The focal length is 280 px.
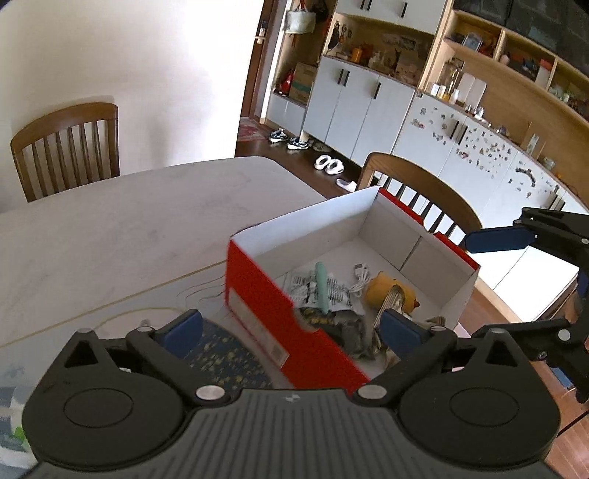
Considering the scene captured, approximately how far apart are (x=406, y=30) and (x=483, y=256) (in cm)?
184.0

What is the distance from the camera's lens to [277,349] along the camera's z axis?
0.859 feet

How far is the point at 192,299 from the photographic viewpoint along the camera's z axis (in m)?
0.323

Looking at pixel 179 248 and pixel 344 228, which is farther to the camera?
pixel 344 228

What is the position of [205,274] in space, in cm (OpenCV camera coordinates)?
(-11.6, 4.0, 35.6)

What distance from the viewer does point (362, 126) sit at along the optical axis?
6.742 feet

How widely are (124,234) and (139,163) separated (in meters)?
0.894

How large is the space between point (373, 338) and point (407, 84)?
197.0 centimetres

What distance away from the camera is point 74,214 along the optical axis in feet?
1.197

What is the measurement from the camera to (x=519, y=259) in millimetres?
1401

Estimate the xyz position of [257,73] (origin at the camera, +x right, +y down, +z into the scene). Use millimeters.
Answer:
(-401, -1986, 2719)

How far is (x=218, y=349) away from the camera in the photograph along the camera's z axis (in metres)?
0.283

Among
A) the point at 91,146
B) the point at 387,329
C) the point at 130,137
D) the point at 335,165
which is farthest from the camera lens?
the point at 335,165

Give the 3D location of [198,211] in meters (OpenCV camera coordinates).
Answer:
(-0.159, -0.058, 0.448)

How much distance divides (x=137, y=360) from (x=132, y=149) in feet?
4.004

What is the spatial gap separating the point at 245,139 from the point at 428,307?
2.562 meters

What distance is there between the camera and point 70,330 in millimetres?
237

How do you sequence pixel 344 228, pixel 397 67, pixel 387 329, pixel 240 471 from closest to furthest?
pixel 240 471
pixel 387 329
pixel 344 228
pixel 397 67

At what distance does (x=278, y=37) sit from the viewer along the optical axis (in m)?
2.312

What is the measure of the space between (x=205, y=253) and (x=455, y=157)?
5.907ft

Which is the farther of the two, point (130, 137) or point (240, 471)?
point (130, 137)

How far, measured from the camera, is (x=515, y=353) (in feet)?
0.212

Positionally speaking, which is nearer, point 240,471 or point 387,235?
point 240,471
